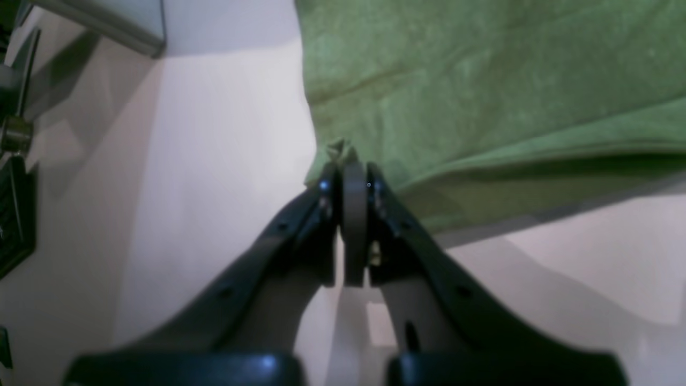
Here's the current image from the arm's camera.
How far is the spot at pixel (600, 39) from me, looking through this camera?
Roughly 3.8 in.
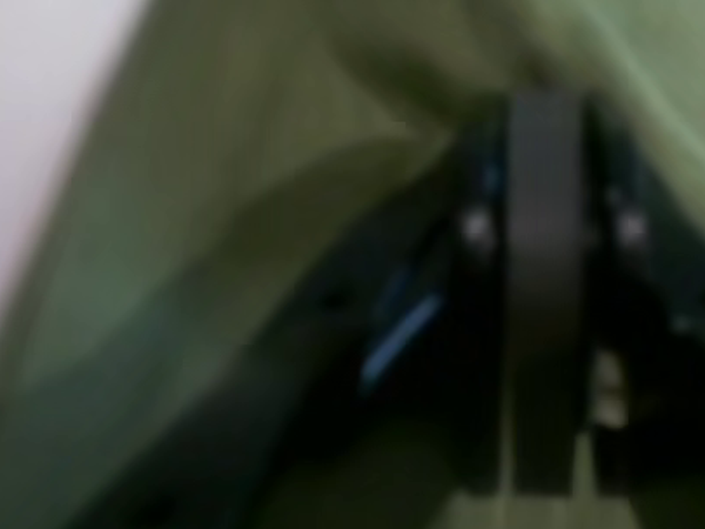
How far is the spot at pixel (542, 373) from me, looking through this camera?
Roughly 3.9 in.
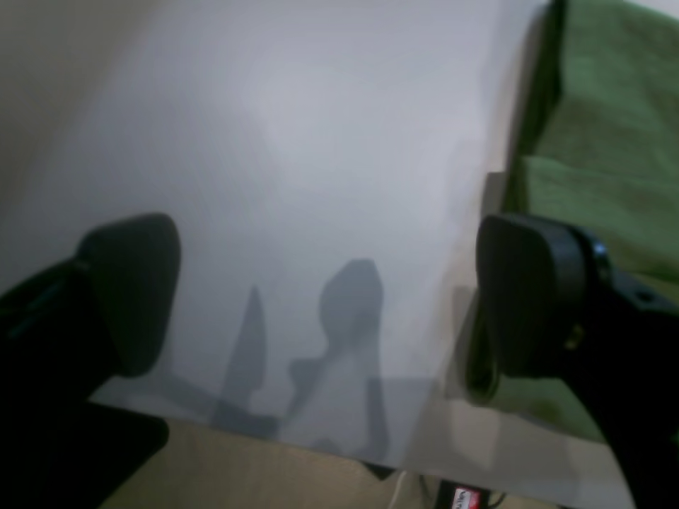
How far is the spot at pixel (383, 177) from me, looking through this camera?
Roughly 7.2 in.
